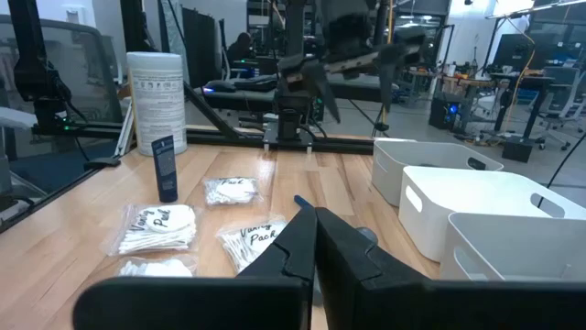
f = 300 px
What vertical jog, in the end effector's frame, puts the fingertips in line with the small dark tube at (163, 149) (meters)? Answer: down by 0.075
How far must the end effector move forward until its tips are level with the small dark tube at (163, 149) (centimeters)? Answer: 32.5
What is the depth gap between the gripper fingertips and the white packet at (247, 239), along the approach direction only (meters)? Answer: 0.208
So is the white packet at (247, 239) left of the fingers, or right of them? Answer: left
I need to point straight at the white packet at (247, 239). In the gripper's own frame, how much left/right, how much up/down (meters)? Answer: left by 0.063, down by 0.152
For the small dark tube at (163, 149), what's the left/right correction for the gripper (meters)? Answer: left by 0.201
